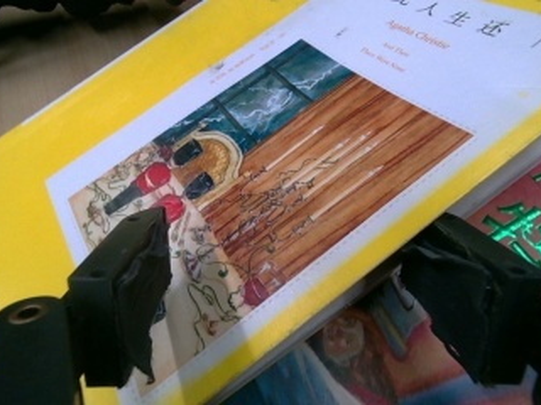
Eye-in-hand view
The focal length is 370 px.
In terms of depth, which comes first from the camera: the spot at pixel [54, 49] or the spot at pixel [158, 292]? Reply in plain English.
Pretty sure it's the spot at pixel [158, 292].

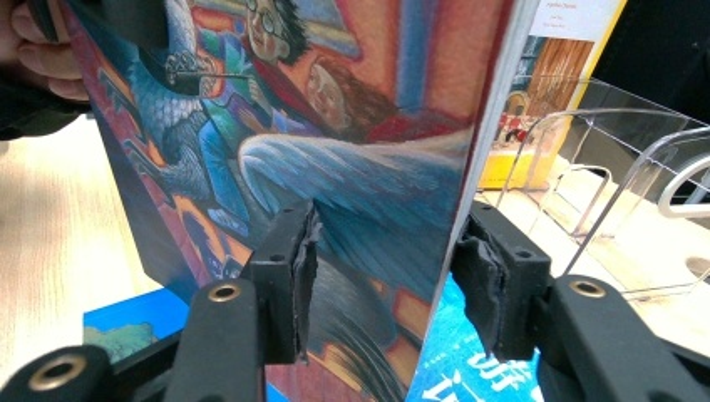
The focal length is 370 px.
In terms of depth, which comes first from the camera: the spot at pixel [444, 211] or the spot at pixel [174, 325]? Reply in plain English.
Pretty sure it's the spot at pixel [444, 211].

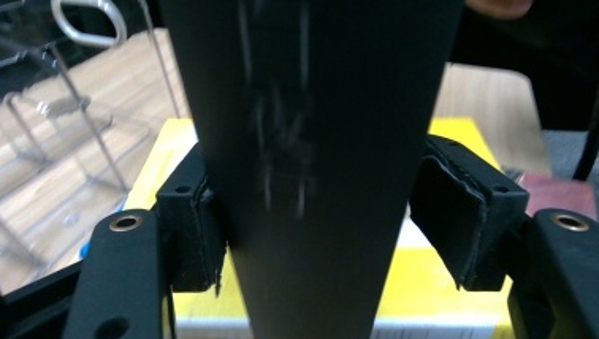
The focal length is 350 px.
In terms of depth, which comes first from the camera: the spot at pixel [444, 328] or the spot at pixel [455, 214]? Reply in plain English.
Pretty sure it's the spot at pixel [455, 214].

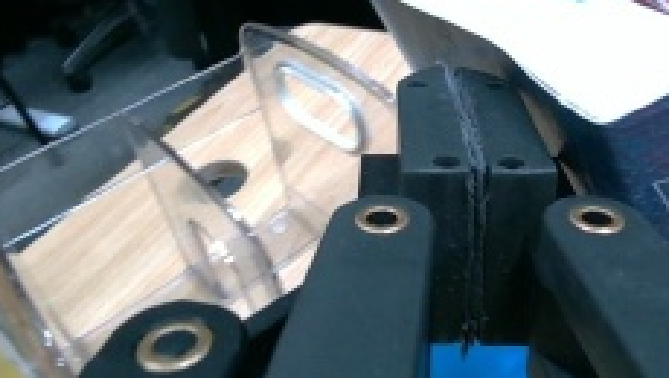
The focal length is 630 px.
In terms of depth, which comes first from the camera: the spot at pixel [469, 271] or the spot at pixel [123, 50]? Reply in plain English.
Pretty sure it's the spot at pixel [469, 271].

